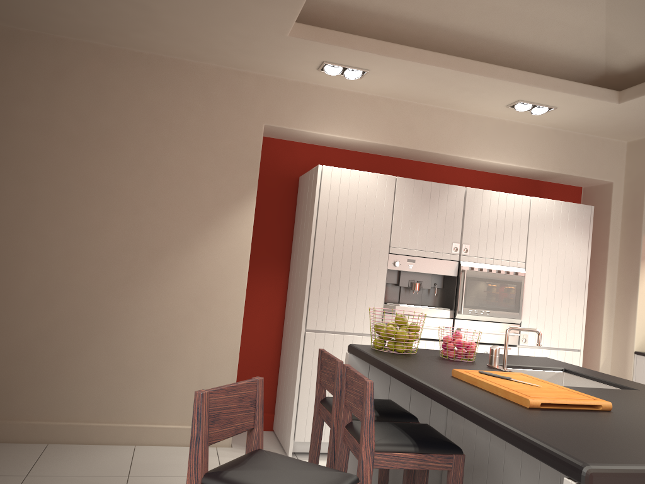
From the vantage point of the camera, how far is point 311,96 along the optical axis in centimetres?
467

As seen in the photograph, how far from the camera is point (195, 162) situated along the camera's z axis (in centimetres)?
442

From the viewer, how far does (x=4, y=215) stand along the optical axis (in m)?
4.07

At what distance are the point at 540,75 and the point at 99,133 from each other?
3391 millimetres

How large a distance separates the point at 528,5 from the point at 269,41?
1.80 metres

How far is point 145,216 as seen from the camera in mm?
4309

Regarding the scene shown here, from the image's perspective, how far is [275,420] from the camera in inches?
191

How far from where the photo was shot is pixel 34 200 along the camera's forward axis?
4117 millimetres

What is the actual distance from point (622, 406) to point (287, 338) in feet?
9.58

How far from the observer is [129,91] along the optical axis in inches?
169

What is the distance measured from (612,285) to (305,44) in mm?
3727

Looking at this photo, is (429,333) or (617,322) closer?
(429,333)

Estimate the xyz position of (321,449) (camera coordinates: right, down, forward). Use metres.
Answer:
(-0.01, 1.67, 4.41)

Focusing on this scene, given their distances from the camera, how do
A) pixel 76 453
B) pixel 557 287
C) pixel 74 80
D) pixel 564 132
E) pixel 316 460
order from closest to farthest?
pixel 316 460
pixel 76 453
pixel 74 80
pixel 557 287
pixel 564 132

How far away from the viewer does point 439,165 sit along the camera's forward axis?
5.42 m

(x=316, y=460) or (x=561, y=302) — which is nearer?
(x=316, y=460)

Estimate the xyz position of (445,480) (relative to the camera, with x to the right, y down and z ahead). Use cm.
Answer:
(75, 148, 342)

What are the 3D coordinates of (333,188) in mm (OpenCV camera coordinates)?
(86, -396, 4379)

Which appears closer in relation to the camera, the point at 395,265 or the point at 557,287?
the point at 395,265

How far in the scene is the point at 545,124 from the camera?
5.17 m

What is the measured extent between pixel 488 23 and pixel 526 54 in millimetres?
529

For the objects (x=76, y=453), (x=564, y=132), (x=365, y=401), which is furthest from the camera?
(x=564, y=132)

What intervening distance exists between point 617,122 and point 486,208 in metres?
1.43
